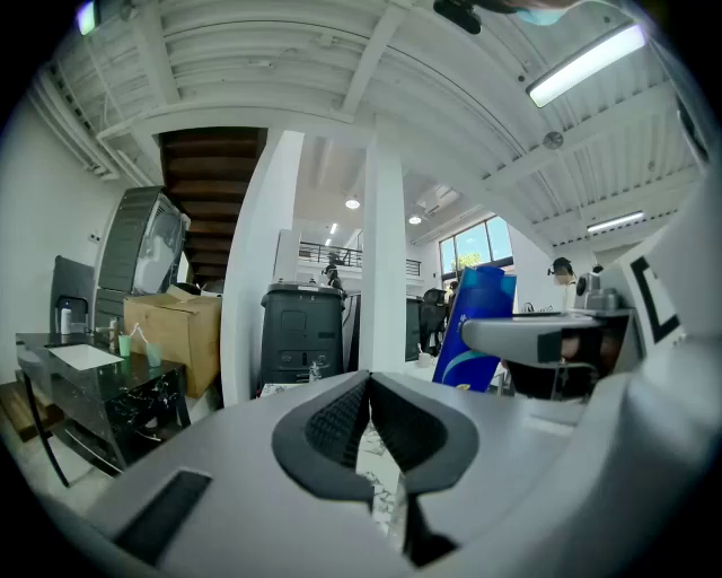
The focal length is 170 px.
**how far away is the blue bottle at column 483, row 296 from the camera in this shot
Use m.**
approximately 0.130 m

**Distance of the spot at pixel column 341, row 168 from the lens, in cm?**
approximately 432.1 cm

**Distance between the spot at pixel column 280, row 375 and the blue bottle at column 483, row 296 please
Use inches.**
approximately 46.4 in

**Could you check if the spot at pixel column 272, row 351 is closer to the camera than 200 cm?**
yes

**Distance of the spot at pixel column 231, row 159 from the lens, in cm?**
approximately 128.3 cm

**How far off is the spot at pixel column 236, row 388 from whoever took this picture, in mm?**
approximately 781 mm

